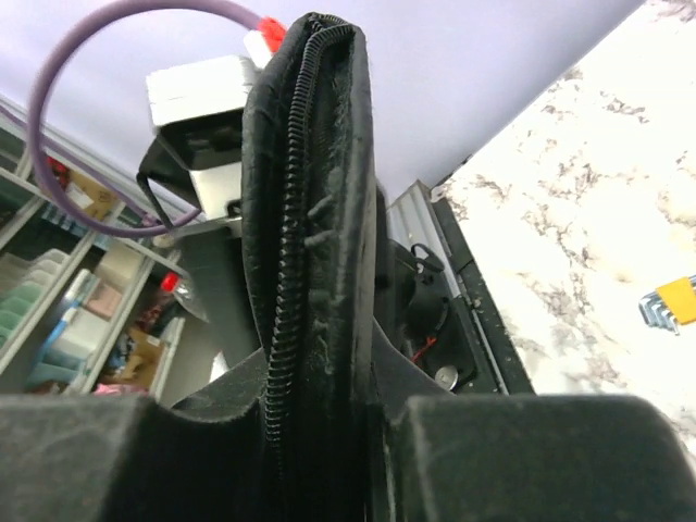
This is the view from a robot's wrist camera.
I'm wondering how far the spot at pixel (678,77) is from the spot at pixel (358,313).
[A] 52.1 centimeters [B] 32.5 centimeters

A

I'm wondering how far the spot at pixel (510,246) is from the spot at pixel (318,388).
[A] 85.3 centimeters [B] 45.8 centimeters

B

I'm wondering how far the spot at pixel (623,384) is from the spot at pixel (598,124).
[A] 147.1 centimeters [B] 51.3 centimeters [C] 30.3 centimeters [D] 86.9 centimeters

C

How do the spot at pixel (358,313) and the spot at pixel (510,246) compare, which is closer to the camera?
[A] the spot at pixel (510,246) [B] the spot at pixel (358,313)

B

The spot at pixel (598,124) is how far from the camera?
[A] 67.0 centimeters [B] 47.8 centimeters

B

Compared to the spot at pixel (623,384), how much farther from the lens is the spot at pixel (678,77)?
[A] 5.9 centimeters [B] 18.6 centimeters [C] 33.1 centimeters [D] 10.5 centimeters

D

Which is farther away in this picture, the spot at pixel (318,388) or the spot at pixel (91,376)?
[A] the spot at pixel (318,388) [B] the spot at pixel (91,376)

B

